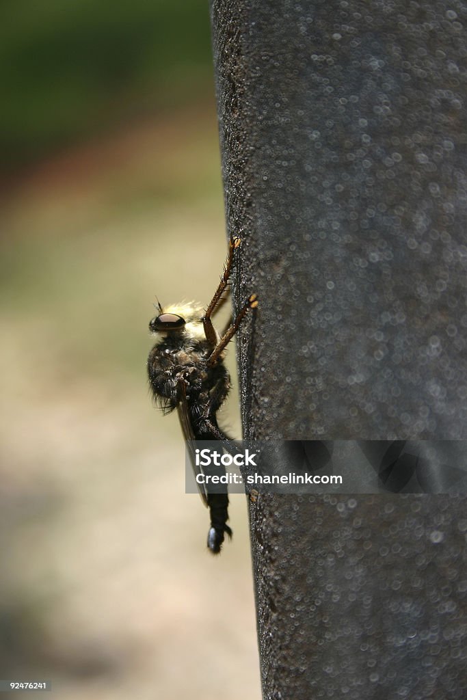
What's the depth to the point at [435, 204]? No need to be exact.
0.06 m
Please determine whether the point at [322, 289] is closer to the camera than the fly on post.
Yep
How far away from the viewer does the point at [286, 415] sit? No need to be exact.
0.06 m
